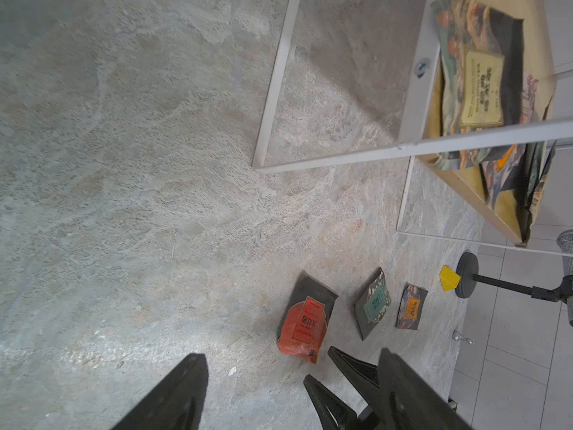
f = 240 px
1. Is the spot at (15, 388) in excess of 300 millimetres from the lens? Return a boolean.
false
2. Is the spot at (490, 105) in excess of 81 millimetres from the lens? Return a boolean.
true
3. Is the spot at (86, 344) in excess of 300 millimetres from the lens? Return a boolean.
false
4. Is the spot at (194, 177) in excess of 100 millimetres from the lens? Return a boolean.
true
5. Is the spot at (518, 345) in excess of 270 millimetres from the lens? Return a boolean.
true
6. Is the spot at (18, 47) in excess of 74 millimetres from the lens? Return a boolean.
true
